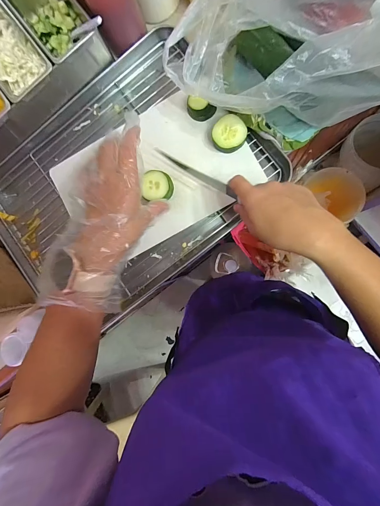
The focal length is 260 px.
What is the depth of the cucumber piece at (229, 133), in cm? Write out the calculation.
Endpoints: (229, 113), (229, 153)
Actual span ~ 5.5 cm
Apparent span = 153 - 113 = 40 px
Depth = focal length * actual span / apparent span = 260 * 5.5 / 40 = 35.8 cm
